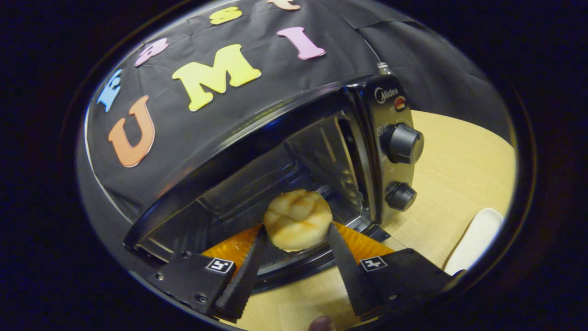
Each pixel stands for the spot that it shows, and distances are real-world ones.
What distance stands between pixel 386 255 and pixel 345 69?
88.7 cm

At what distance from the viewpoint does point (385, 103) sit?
82 millimetres

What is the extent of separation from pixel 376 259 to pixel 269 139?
101mm

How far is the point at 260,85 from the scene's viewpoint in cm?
53.4

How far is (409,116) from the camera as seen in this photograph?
9.7 centimetres

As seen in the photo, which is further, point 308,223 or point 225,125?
point 225,125

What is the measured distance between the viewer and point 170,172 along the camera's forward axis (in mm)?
477

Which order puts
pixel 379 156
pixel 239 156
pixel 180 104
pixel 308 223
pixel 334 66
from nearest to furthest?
pixel 239 156 < pixel 379 156 < pixel 308 223 < pixel 180 104 < pixel 334 66

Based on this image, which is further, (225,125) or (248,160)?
(225,125)

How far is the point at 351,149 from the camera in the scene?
0.116 m

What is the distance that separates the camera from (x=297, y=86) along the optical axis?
0.578 m

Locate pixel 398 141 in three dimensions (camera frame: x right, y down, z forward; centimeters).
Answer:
(8.0, -2.4, 9.3)

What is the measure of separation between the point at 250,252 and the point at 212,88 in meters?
0.684

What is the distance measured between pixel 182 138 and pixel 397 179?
0.699 metres

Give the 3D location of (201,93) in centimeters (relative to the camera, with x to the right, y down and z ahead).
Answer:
(-40.1, -36.8, 46.1)

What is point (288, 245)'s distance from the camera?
0.119 m

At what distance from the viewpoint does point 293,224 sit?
0.125m

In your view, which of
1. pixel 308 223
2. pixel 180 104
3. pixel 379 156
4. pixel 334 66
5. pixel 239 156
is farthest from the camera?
pixel 334 66

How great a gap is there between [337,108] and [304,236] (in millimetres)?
120

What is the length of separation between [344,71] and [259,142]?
832mm

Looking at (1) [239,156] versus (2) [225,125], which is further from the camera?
(2) [225,125]

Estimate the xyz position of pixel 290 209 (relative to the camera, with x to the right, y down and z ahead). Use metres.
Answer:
(-0.005, 0.044, 0.135)

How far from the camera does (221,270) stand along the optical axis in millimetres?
54
